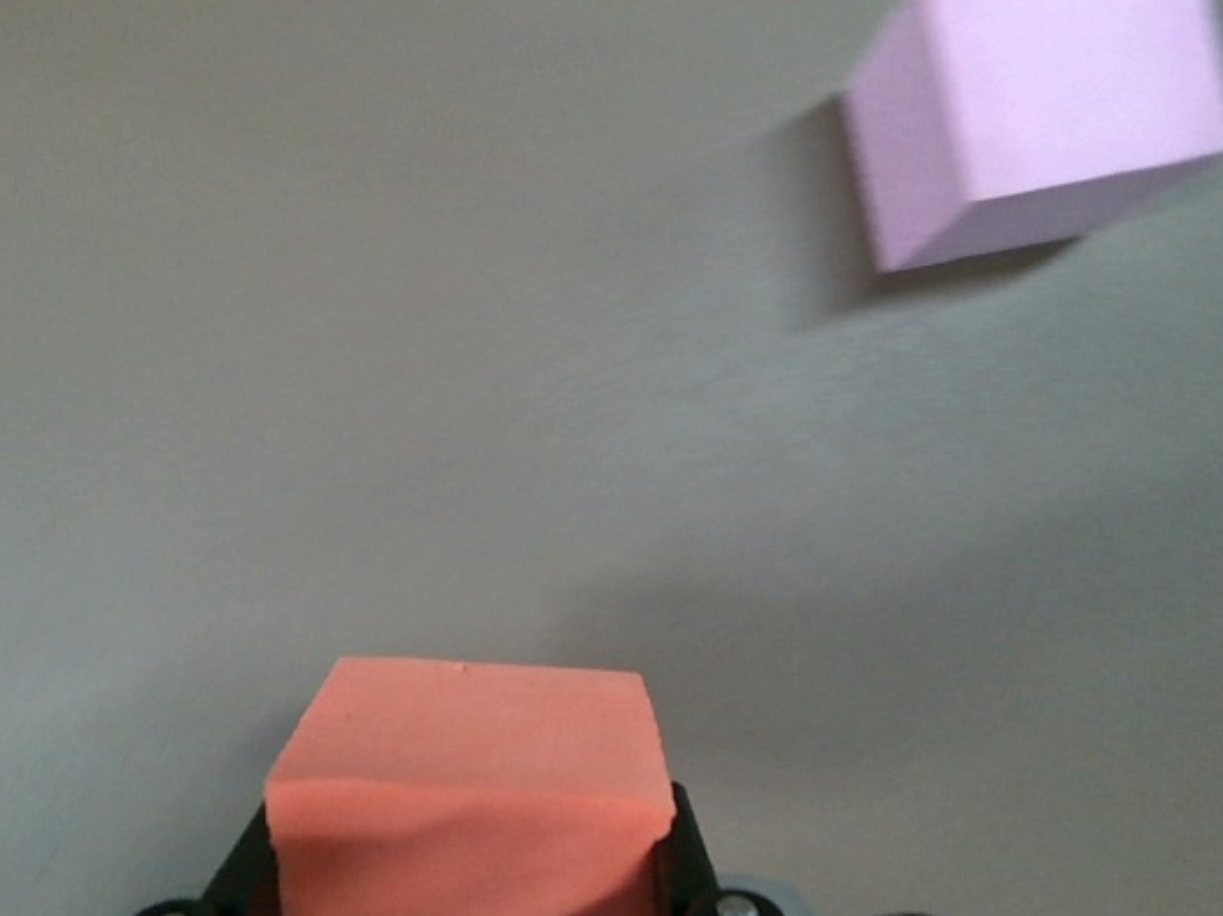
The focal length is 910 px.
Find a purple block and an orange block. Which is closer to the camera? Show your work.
Purple block: pixel (1040, 87), depth ≈ 20.9 cm
Orange block: pixel (467, 814), depth ≈ 13.4 cm
Comparison: 13.4 < 20.9
Closer to the camera: orange block
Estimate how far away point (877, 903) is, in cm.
26.0
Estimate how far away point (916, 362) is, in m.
0.267
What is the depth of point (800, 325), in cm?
26.9
